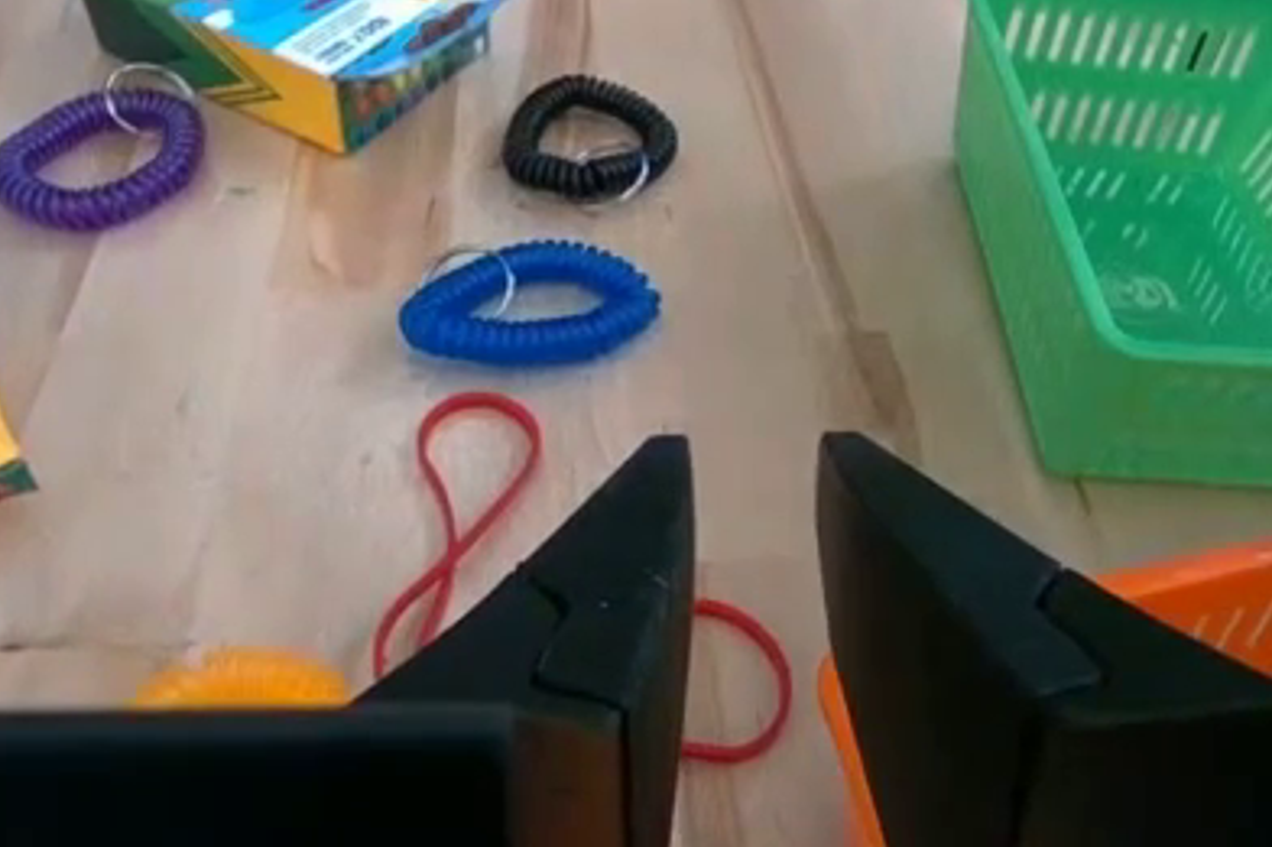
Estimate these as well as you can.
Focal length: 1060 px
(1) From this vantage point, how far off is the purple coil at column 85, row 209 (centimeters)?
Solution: 26 centimeters.
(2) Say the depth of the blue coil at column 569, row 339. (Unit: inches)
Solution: 10 inches.
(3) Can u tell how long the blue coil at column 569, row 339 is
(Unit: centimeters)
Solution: 6 centimeters.
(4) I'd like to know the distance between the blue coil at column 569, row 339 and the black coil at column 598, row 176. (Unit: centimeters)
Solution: 6 centimeters.
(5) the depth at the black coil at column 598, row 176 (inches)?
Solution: 11 inches.
